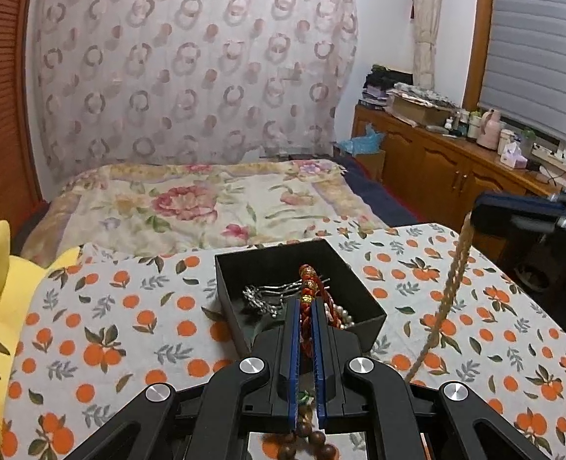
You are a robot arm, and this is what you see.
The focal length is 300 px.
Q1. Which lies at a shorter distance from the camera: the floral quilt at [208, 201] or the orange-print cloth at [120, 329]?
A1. The orange-print cloth is closer.

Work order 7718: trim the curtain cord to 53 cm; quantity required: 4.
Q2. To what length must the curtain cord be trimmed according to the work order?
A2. 53 cm

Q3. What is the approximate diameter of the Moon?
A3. About 3,475 kilometres

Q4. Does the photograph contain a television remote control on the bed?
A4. None is visible.

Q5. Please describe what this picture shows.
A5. The picture shows a robotic gripper over a dark open box holding jewellery on a cloth printed with orange flowers, with a bed headboard and a wooden cabinet in the background.

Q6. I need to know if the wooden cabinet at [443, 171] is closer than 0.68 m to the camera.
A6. no

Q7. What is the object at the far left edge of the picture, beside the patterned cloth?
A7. It is a bright yellow object with a curved edge, only partly in view.

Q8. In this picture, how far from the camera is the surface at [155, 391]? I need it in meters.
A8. Its depth is about 0.067 m.

